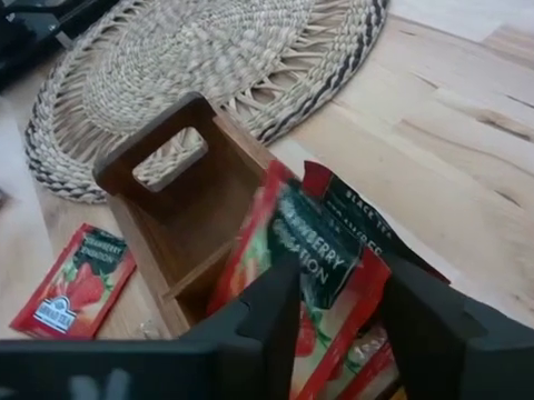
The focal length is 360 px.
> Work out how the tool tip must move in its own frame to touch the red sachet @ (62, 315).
I'd say 15.6 cm to the left, 8.3 cm down and 8.2 cm forward.
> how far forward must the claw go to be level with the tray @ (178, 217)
Approximately 10.2 cm.
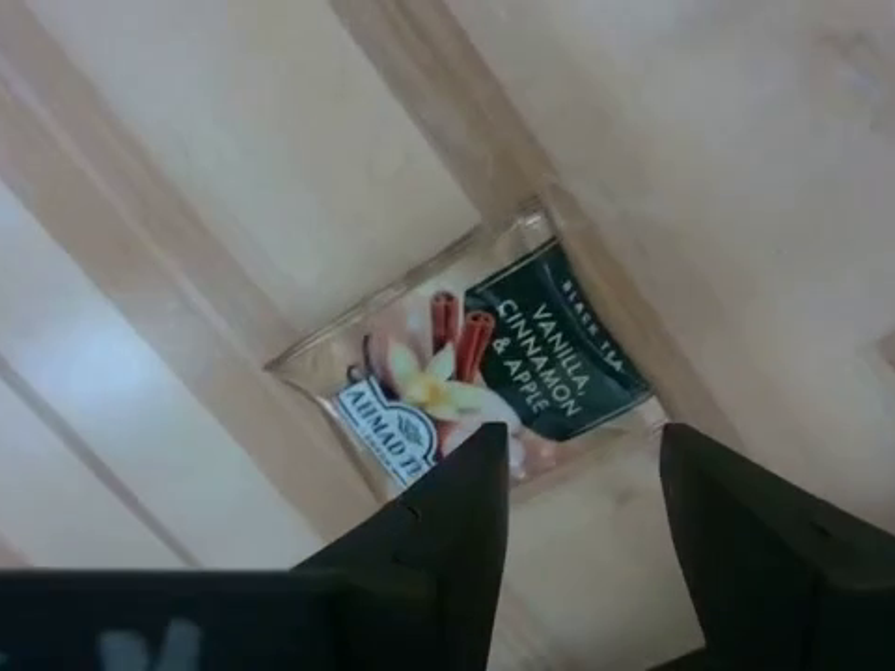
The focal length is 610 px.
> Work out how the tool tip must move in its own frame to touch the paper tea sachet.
I'd say 2.2 cm to the left, 0.4 cm up and 3.7 cm forward.
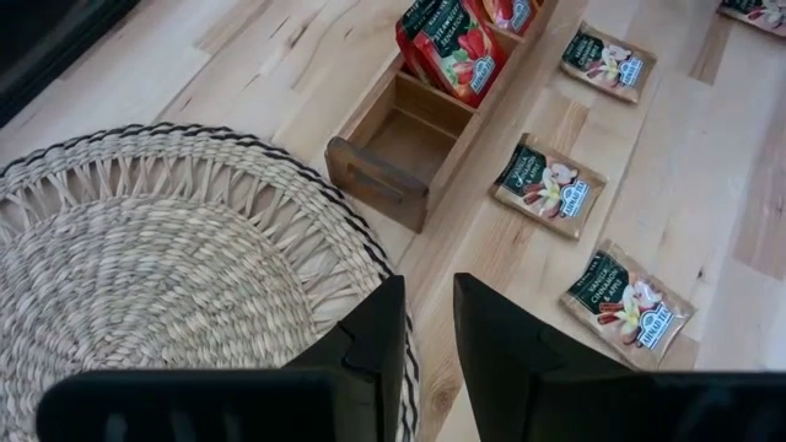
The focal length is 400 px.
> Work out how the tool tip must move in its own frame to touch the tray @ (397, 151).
I'd say 0.9 cm to the left, 0.3 cm up and 21.1 cm forward.
